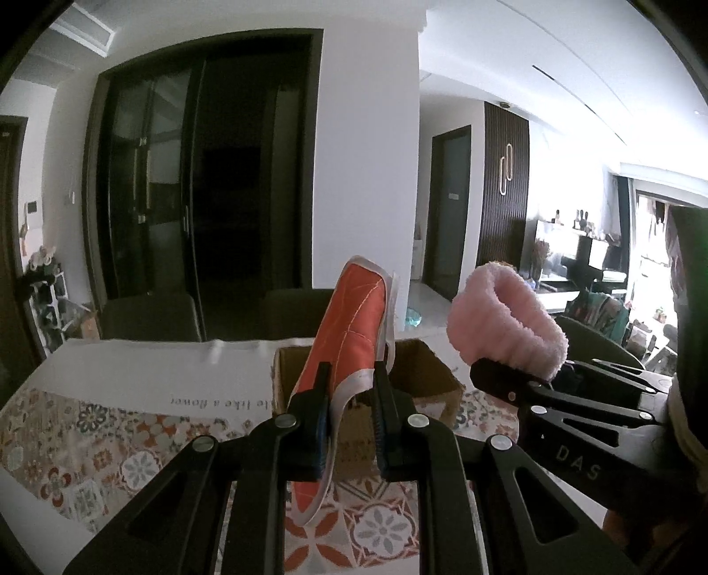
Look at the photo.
what's the real distance pixel (347, 426) to pixel (386, 139)
(in metres) Round it.
1.5
Please give distance of pixel (494, 128) from pixel (505, 215). (in metres) Round it.
1.0
What's the camera-distance offset of pixel (494, 128) beyond pixel (252, 347), in metres? Round it.
1.4
Report the depth value at pixel (522, 206). (in metres) Round it.
2.5
Which is at less depth: pixel (189, 111) or pixel (347, 426)?
pixel (347, 426)
